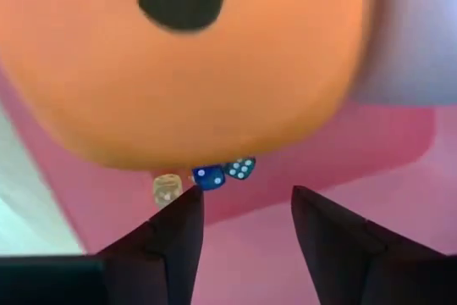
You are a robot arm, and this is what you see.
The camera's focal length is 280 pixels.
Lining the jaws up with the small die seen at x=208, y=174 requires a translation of 2 centimetres to the left and 0 centimetres up.
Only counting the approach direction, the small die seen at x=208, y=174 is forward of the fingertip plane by 2 centimetres.
